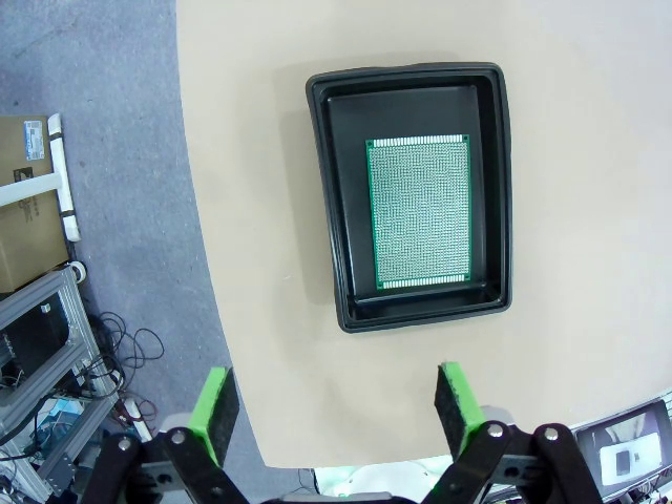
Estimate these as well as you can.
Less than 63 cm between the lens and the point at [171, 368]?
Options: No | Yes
No
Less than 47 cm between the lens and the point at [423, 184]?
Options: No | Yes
Yes
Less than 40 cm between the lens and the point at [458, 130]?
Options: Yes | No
Yes
